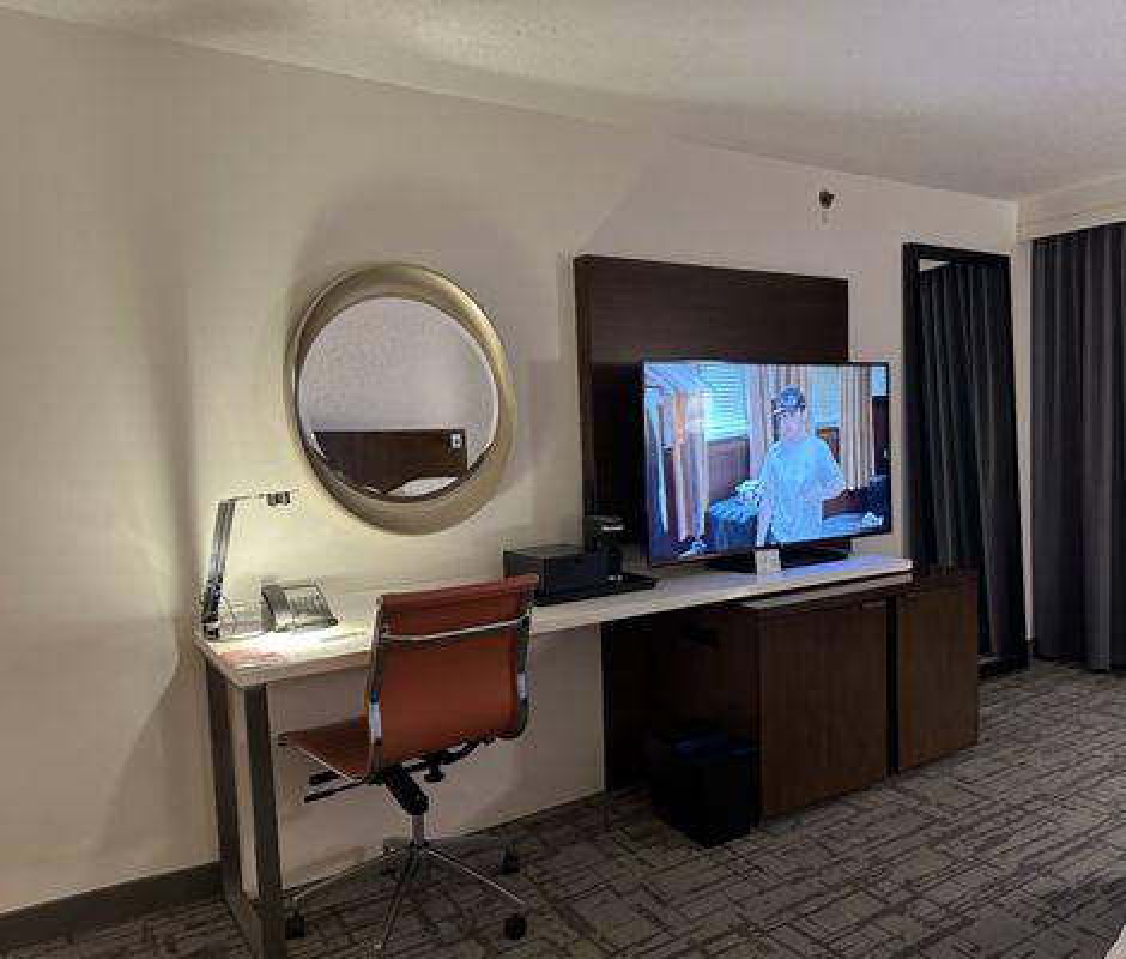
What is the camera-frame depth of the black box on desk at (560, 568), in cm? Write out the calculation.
Opposite edges: (503, 575), (605, 562)
True span across the view ~ 32.0 cm
Apparent span = sqrt((605 - 503)**2 + (575 - 562)**2) = 103 px
Focal length ~ 880 px
Depth = focal length * true span / apparent span = 880 * 32.0 / 103 = 273.4 cm
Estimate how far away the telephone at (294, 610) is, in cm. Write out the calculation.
Opposite edges: (261, 621), (337, 619)
True span across the view ~ 20.9 cm
Apparent span = sqrt((337 - 261)**2 + (621 - 619)**2) = 76 px
Depth = focal length * true span / apparent span = 880 * 20.9 / 76 = 242.0 cm
